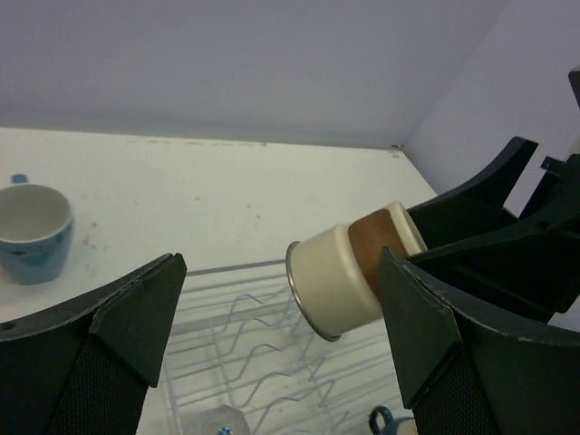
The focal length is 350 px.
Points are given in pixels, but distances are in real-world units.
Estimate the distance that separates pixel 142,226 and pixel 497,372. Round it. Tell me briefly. Estimated: 0.53 meters.
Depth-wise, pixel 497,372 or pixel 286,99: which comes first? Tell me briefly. Pixel 497,372, I think.
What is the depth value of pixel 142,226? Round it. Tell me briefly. 0.52 meters from the camera.
